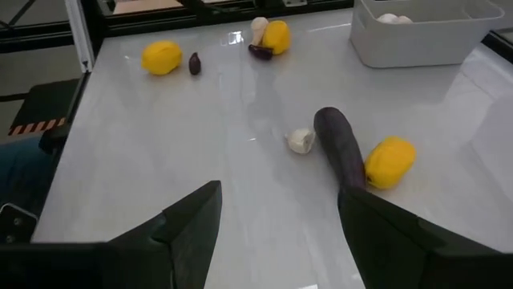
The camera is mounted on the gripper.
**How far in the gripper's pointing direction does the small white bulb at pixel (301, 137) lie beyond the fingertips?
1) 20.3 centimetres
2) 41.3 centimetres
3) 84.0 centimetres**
1

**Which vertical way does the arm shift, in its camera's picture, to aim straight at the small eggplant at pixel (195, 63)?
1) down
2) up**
2

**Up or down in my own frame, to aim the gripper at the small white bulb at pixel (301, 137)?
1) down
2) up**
1

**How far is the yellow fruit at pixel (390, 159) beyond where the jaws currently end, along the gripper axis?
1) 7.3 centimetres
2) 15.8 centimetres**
2

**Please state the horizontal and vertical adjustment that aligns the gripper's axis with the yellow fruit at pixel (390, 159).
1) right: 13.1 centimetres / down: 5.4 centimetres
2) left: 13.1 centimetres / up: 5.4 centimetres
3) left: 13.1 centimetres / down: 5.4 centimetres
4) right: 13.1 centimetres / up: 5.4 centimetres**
1

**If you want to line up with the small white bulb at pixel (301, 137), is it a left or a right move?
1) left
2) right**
2

